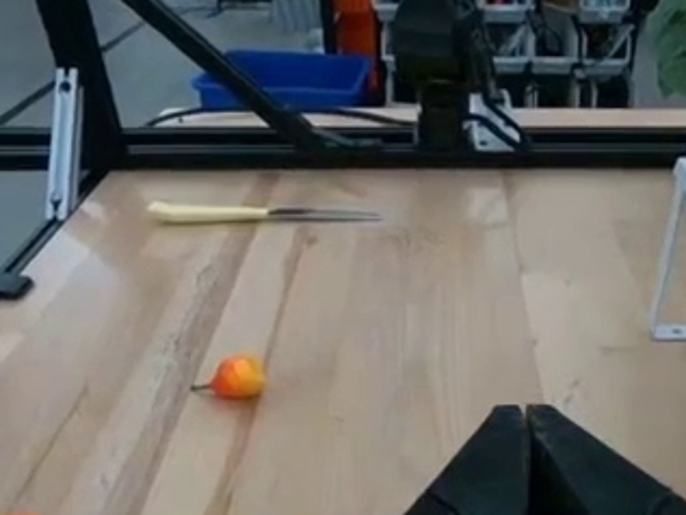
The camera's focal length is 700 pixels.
the camera and the spot at pixel (223, 336) more than 40 centimeters apart?
Yes.

Check whether the distance from the camera to the spot at pixel (498, 317) exceeds 20 centimeters.
Yes.

Depth of the spot at pixel (260, 461) from the viewer? No need to be exact. Reply in plain English.
About 42 centimeters from the camera.

what's the real distance the spot at pixel (524, 122) to the spot at pixel (546, 202)
No need to be exact. Reply in plain English.
About 19 centimeters.

So how far away from us is the spot at pixel (524, 122) in this picture? No need to be exact. Reply in plain English.
83 centimeters, roughly.

How far is the spot at pixel (552, 100) from me, looking through this camera? No need to be exact. Reply in plain English.
Roughly 234 centimeters from the viewpoint.

